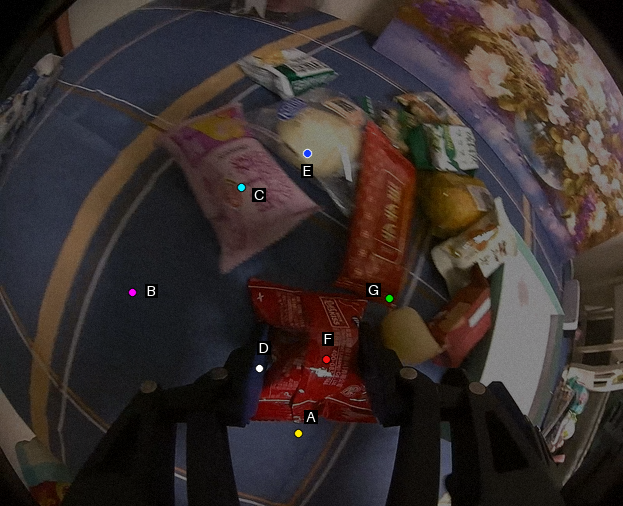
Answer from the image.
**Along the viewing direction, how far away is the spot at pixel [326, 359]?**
It's about 101 mm away.

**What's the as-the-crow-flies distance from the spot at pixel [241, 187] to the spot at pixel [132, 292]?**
The distance is about 93 mm.

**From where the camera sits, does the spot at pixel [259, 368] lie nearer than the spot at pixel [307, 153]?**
yes

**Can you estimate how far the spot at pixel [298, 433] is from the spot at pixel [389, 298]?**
Best guess: 111 mm.

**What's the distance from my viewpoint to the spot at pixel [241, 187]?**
Estimated at 110 mm.

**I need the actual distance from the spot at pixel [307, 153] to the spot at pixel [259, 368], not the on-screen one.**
Straight line: 112 mm.

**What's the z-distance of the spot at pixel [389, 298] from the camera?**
It's roughly 157 mm from the lens.

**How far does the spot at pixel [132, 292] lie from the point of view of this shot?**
Close to 116 mm.

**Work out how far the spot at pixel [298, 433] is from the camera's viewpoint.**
The camera is 130 mm from the spot at pixel [298, 433].

